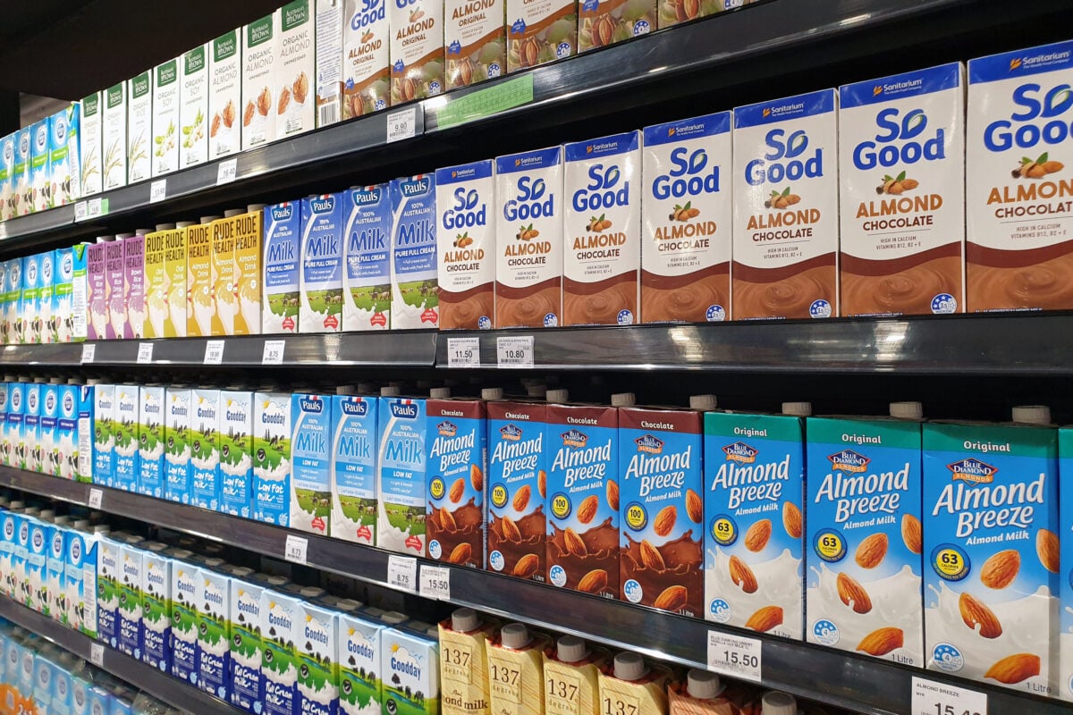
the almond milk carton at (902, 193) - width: 9.8 cm
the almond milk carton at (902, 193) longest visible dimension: 19.3 cm
